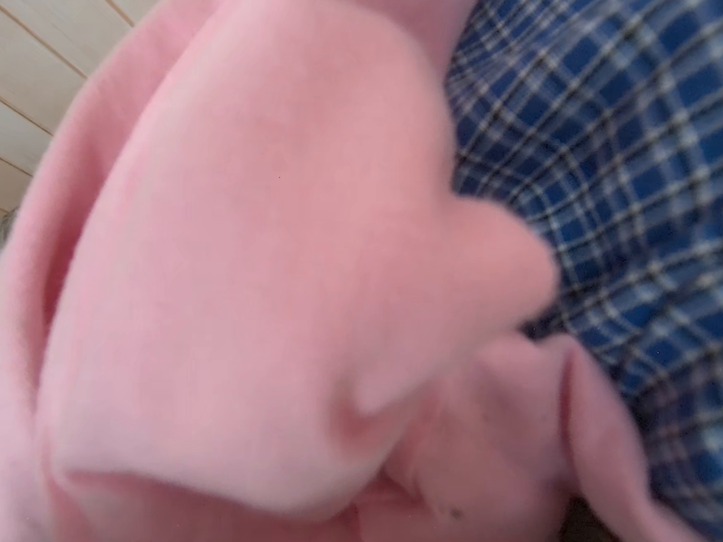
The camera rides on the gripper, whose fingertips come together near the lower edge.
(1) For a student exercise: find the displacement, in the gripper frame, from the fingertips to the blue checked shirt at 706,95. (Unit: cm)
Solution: right 5.1, up 8.4, forward 0.4
